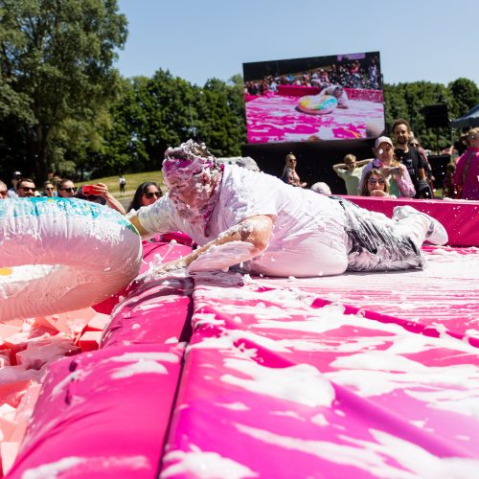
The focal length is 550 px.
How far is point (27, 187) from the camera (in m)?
5.238
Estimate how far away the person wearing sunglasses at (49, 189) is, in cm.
697.7
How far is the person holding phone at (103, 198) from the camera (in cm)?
367.6
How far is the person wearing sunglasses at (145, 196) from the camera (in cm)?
403.9
